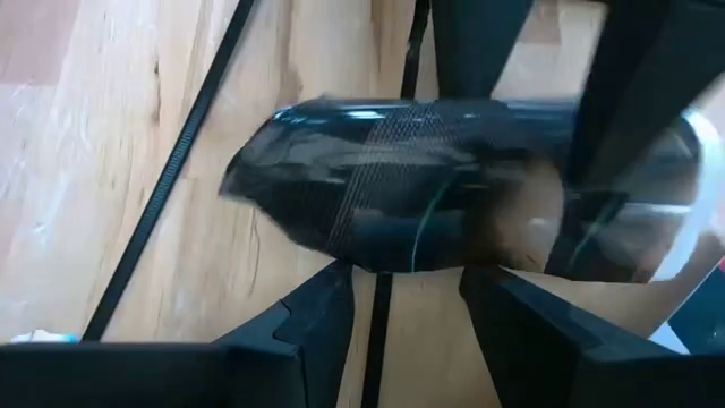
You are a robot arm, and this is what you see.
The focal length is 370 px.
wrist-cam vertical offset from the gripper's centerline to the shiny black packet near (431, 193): up by 2.4 cm
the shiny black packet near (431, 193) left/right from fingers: right by 0.8 cm
